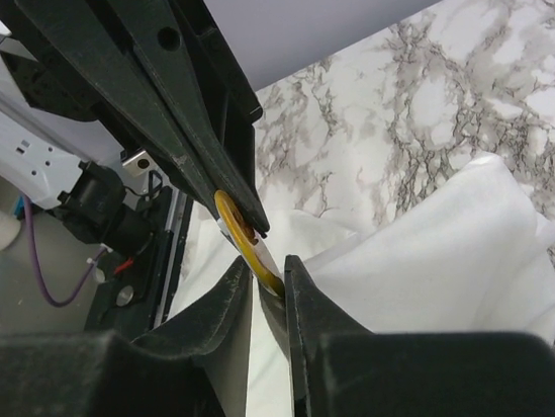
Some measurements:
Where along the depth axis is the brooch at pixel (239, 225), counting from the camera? 14.2cm
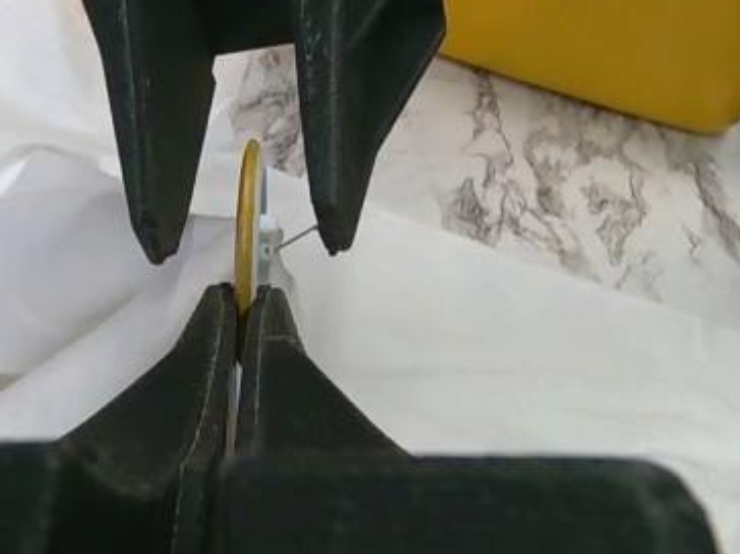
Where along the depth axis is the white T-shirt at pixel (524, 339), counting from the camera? 44.0cm
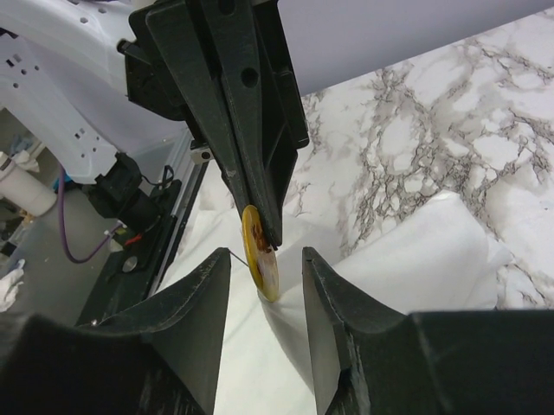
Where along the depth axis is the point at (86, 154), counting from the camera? 46.4cm
